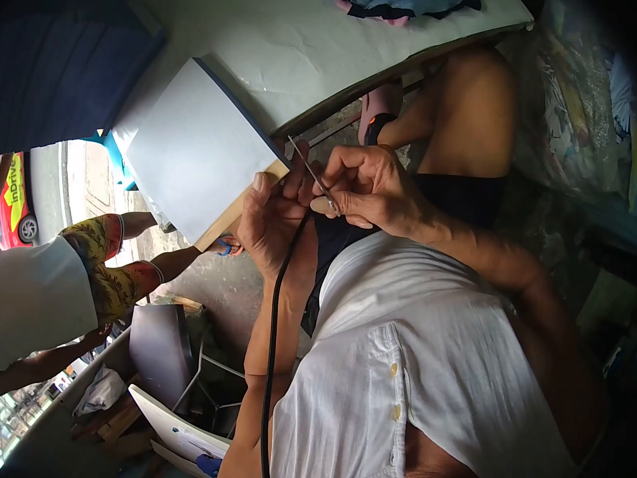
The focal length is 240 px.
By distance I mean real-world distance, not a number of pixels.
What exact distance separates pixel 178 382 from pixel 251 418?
1299 mm

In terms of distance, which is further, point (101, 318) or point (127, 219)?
point (127, 219)

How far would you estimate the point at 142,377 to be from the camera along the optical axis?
115.0 cm

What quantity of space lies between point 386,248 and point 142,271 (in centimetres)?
77.0

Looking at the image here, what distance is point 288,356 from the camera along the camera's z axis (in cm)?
34.1

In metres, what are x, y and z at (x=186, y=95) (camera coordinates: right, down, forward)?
(-0.136, -0.153, 0.197)

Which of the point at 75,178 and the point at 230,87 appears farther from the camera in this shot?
the point at 75,178

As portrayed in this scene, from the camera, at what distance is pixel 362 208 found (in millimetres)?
206

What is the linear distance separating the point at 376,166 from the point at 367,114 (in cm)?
47.0

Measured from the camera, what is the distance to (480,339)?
0.164 m

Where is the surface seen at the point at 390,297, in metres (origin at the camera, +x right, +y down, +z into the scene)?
(0.091, 0.073, 0.289)

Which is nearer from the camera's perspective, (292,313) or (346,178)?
(346,178)

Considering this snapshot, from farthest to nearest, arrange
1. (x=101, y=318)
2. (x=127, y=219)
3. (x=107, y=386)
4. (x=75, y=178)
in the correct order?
(x=75, y=178), (x=107, y=386), (x=127, y=219), (x=101, y=318)

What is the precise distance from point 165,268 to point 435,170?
903 millimetres

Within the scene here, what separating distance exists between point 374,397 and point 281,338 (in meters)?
0.174

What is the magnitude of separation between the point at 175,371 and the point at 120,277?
85.4 cm

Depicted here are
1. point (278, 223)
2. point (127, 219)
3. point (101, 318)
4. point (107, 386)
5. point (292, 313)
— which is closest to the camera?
point (278, 223)

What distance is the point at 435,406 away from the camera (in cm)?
13.3

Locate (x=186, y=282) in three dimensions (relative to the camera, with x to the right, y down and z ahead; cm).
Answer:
(-78.3, 26.2, 129.0)

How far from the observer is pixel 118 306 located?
55.8cm

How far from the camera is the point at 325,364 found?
0.769 feet

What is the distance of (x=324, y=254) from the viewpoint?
0.482 metres

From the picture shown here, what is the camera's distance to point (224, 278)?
1210mm
